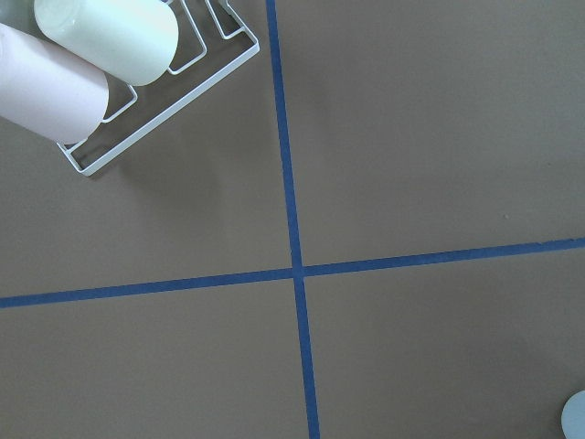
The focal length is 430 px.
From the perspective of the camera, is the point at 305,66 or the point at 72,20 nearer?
the point at 72,20

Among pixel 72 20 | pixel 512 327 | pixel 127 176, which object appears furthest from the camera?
pixel 127 176

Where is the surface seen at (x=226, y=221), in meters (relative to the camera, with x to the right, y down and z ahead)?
(-0.066, 0.000, 0.422)

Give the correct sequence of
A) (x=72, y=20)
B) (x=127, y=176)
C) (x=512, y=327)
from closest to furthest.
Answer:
(x=72, y=20)
(x=512, y=327)
(x=127, y=176)

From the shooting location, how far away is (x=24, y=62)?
292 millimetres

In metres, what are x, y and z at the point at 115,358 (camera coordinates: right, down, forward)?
(-0.169, 0.131, 0.405)

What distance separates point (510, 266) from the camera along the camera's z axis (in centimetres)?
40.5

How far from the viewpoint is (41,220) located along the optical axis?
42.9 cm

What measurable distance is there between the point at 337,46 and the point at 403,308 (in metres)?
0.278

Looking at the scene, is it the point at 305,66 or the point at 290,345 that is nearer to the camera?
the point at 290,345

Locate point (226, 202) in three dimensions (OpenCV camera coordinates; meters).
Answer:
(-0.067, -0.019, 0.426)

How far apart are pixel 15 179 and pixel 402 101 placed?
407 millimetres

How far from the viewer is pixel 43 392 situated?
403 mm

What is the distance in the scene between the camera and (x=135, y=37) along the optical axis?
1.070 feet

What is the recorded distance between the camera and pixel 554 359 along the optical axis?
1.276 feet

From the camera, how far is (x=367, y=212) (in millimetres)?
419

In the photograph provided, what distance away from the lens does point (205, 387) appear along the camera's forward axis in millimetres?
398

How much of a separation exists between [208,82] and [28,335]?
0.308 meters

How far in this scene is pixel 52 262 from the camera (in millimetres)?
422

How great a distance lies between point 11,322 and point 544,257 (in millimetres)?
520

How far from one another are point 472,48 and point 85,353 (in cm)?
49.5

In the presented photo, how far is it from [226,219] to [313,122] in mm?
134
